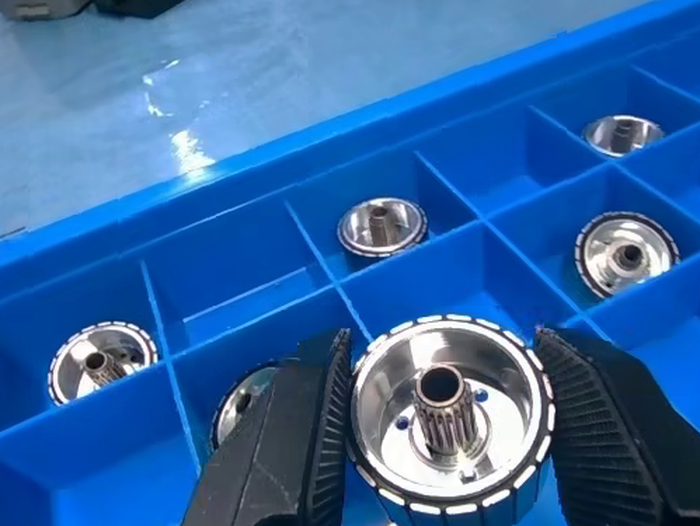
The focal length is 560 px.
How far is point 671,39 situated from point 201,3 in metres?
0.387

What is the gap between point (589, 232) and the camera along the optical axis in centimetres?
18.5

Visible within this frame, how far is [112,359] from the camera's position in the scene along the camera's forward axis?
0.183 metres

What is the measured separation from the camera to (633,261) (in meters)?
0.177

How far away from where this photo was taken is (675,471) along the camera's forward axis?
0.192 feet

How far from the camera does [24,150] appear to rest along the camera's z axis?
14.18 inches

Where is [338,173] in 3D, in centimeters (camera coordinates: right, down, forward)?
(-0.4, -3.3, 20.8)

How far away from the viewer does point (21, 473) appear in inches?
6.39

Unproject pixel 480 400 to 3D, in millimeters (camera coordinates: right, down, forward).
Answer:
(23, 24, 95)

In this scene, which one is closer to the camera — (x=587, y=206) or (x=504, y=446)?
(x=504, y=446)

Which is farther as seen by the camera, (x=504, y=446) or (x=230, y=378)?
(x=230, y=378)

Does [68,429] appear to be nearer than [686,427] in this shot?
No

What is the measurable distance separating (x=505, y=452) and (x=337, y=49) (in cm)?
35.5

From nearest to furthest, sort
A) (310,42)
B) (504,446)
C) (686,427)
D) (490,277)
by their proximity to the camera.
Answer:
(686,427), (504,446), (490,277), (310,42)

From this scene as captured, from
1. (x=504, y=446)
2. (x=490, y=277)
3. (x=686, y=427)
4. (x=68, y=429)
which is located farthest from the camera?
(x=490, y=277)

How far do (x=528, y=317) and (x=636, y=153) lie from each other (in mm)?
76

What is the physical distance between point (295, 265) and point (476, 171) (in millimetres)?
86

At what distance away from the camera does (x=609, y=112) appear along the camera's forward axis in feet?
0.801

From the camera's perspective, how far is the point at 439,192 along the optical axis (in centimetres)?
20.8

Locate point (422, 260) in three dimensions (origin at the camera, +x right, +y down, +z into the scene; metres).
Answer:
(0.025, -0.001, 0.185)

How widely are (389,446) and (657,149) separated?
0.561 ft

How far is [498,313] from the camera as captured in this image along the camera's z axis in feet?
0.646

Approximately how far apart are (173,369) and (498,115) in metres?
0.157
